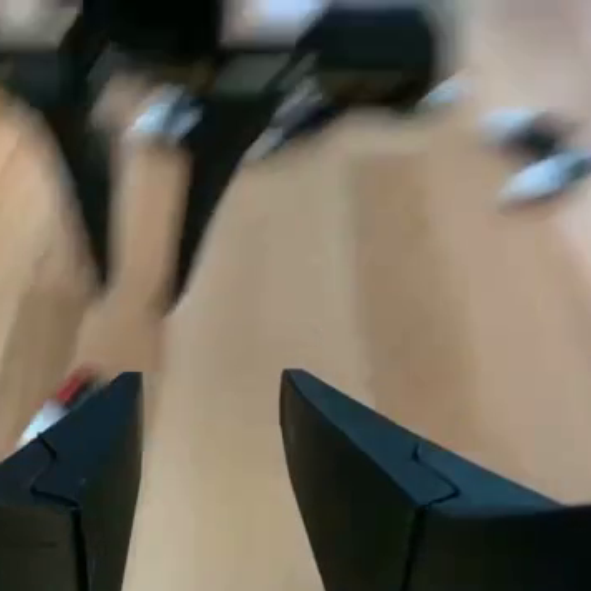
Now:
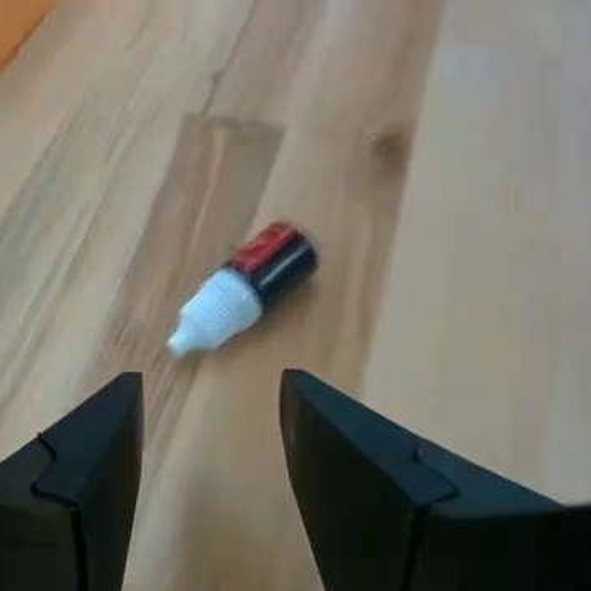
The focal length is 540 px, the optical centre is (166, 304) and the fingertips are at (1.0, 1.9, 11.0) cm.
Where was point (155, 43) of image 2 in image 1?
out of view
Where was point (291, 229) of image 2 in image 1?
[93, 371]
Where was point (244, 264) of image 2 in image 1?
[60, 400]
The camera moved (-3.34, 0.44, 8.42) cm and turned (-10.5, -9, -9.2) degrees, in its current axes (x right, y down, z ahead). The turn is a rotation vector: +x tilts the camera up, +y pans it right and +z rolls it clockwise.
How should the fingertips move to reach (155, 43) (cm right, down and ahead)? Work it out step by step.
Match in image 1: out of view, so can't triangulate
Depth by eye ≈ 23.2 cm
Right of the camera = (x - centre x) · depth / focal length = (155 - 166) · 23.2 / 540 = -0.5 cm
Down from the camera = (y - centre y) · depth / focal length = (43 - 304) · 23.2 / 540 = -11.2 cm
Offset = (right, down, depth) - fingertips = (-0.5, -11.2, 23.2) - (1.0, 1.9, 11.0) = (-1.5, -13.1, 12.2) cm
Would closing now pinch that exact spot? no
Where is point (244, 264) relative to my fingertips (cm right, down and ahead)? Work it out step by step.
Match in image 1: (60, 400)
Lens distortion: small
Without the rotation = (60, 400) rotated by (10.5, 9, 9.2) degrees = (141, 289)
Parallax in x = 141 - 244 = -103 px
Pixels from centre = 141 - 166 = -25 px
Depth = (focal length · move right - pixels from centre · move ahead) / parallax = (540 · (-3.34) - (-25) · 8.42) / (-103) = (-1803.6 - (-210.5)) / (-103) = -1593.1 / (-103) = 15.5 cm
Right of the camera = (x - centre x) · depth / focal length = (244 - 166) · 15.5 / 540 = 2.2 cm
Down from the camera = (y - centre y) · depth / focal length = (264 - 304) · 15.5 / 540 = -1.1 cm
Offset = (right, down, depth) - fingertips = (2.2, -1.1, 15.5) - (1.0, 1.9, 11.0) = (1.2, -3.0, 4.5) cm
Would closing now pinch that exact spot? no
